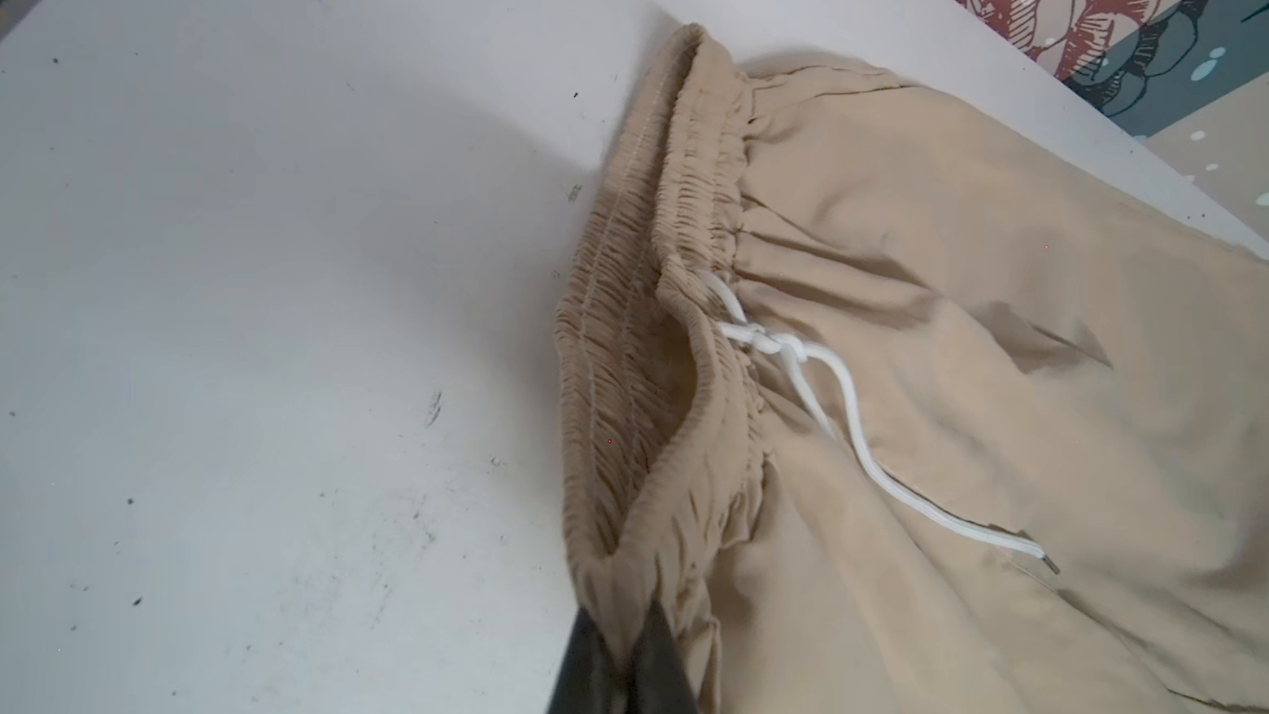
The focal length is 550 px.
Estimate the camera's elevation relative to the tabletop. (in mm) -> 226 millimeters
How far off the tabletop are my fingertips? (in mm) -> 128 millimeters
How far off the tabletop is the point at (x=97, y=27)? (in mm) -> 0 millimeters
